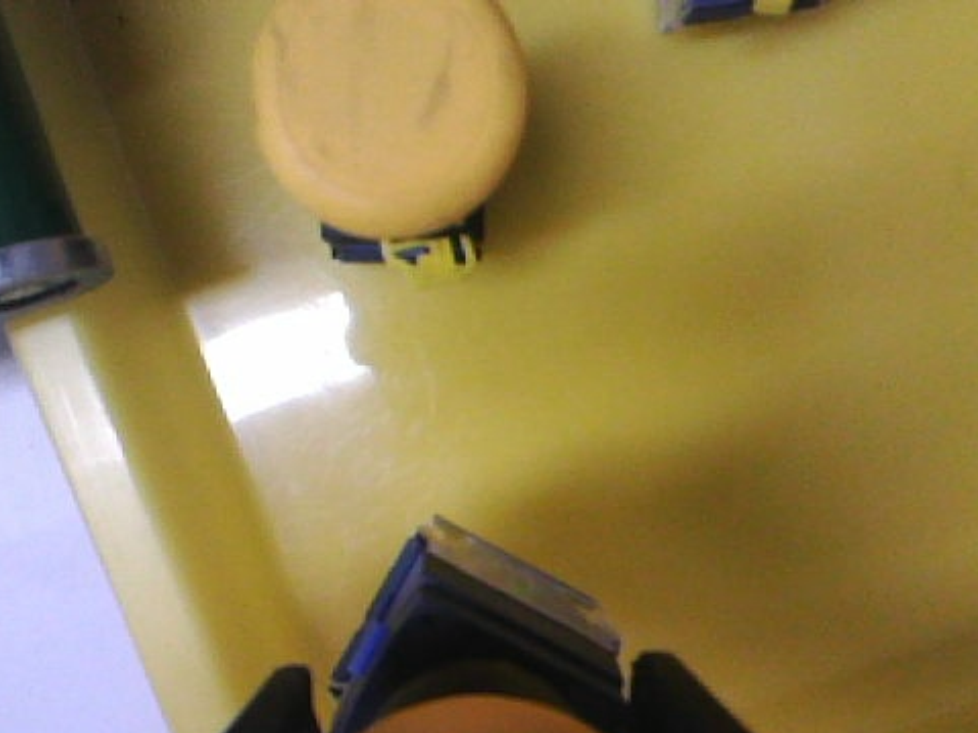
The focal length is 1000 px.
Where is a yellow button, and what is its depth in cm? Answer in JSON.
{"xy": [386, 101], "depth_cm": 13.9}
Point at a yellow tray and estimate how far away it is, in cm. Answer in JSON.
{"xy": [772, 372], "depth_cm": 21.7}
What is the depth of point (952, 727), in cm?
21.8
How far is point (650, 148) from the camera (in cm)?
21.2
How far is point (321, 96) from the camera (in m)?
0.14
